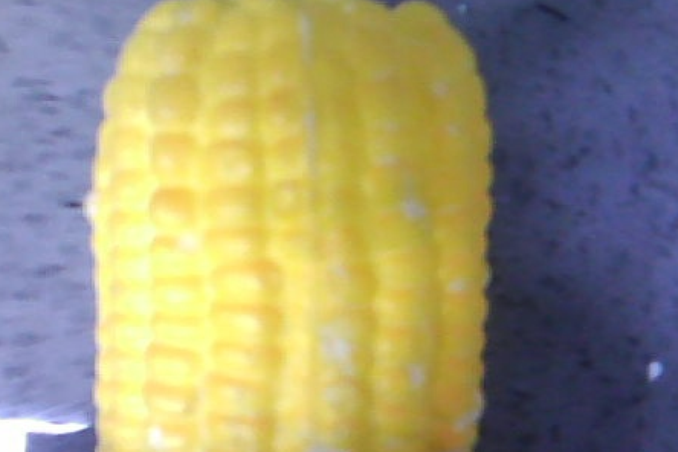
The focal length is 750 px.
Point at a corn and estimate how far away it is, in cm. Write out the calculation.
Pixel: (293, 173)
Opposite edges: (98, 318), (483, 318)
Size in pixels = 483 - 98 = 385 px
Actual size ≈ 4.4 cm
Depth = focal length × actual size / size in pixels = 750 × 4.4 / 385 = 8.6 cm
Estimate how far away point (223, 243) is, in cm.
7.8
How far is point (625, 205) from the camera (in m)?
0.134
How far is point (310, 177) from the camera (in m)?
0.078
